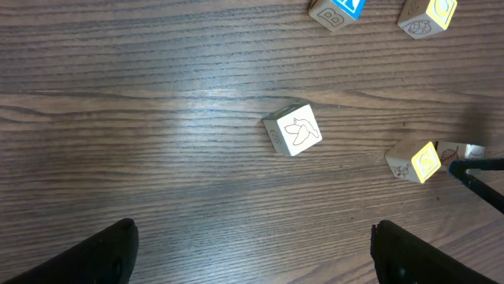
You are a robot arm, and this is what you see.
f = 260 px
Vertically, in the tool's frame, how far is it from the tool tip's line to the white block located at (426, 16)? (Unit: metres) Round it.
0.07 metres up
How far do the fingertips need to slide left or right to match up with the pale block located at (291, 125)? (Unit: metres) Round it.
0.03 metres right
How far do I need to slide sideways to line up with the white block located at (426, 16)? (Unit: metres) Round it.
0.15 metres right
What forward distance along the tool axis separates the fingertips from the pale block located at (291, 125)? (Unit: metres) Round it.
approximately 0.10 metres
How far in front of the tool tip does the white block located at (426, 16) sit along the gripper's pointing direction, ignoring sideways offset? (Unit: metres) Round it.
approximately 0.18 metres
